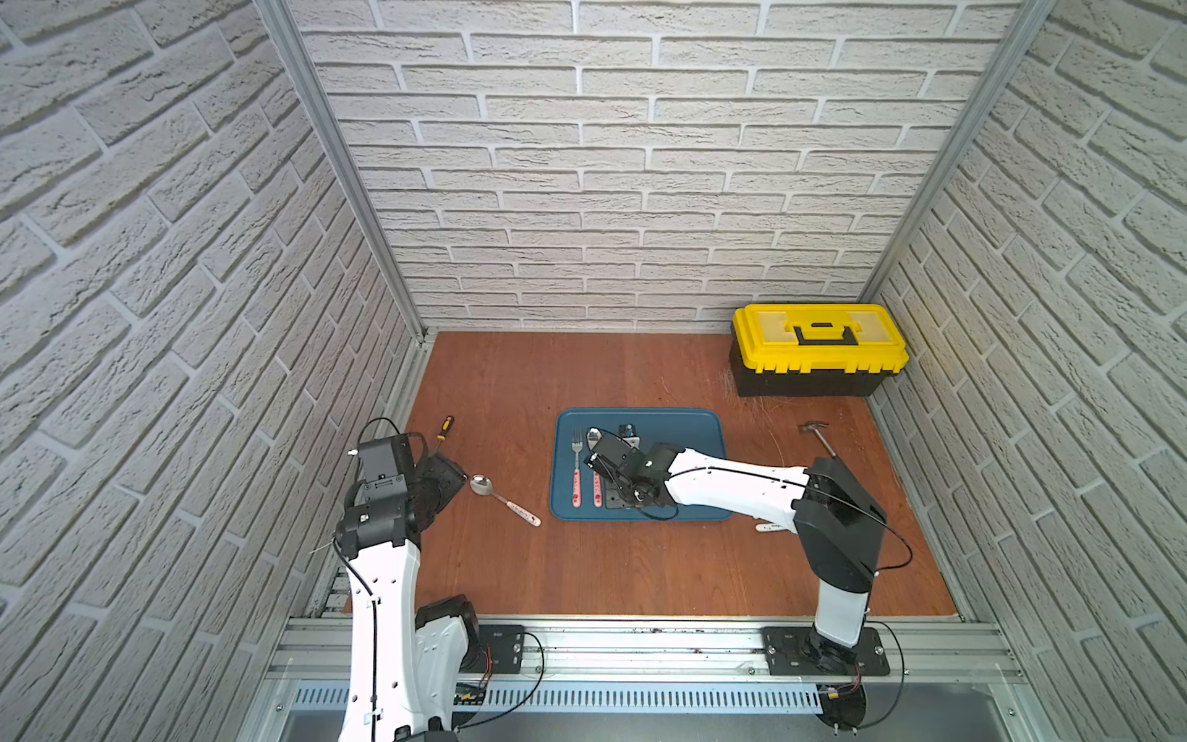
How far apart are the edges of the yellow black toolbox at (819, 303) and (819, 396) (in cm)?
22.0
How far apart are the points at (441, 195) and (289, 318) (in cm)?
39.6
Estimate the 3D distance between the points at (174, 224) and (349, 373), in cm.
43.3
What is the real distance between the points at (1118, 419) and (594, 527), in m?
0.800
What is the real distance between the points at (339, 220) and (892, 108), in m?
1.088
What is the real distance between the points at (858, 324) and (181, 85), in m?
1.215
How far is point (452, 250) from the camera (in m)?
1.074
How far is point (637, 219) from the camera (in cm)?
100.7
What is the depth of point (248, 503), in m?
0.685
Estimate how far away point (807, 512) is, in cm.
47.3
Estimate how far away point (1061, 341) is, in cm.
66.6
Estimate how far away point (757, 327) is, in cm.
101.2
